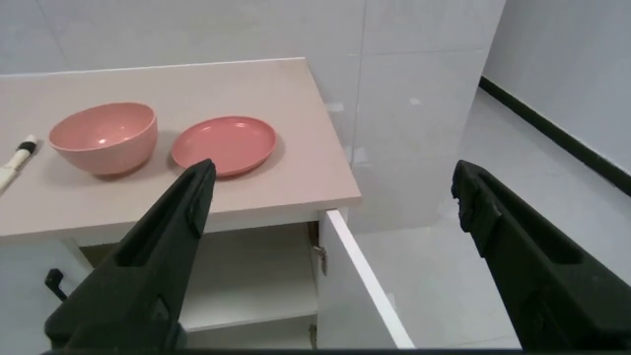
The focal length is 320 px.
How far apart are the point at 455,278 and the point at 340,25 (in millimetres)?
953

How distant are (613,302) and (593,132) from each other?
6.400 ft

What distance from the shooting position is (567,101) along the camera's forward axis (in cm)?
159.5

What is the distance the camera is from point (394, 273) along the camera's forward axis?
3.882ft

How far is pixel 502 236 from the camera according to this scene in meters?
0.094

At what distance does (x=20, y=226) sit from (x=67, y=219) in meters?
0.057

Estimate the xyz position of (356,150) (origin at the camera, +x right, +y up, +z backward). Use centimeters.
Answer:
(16.5, 10.1, -115.2)

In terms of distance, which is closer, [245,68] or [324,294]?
[324,294]

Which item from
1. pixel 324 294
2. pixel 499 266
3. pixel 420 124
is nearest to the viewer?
pixel 499 266

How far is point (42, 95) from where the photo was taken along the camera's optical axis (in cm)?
73.6

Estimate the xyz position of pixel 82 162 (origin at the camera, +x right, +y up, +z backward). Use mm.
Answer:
(-314, 23, -441)

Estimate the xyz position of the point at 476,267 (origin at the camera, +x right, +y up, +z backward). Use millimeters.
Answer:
(626, -335, -1194)

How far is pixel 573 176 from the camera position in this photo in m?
1.536

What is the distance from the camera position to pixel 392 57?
0.939 m

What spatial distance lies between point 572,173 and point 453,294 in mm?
999

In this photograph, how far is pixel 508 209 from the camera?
0.097 meters

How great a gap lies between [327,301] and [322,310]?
71mm

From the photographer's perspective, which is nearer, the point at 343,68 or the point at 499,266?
the point at 499,266

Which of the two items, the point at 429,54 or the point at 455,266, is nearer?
the point at 429,54

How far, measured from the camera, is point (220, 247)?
2.705 feet

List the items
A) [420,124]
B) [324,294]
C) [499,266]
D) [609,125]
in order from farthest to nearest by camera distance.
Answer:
[609,125]
[420,124]
[324,294]
[499,266]

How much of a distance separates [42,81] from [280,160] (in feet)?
2.324

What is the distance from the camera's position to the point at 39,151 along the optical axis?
558 millimetres
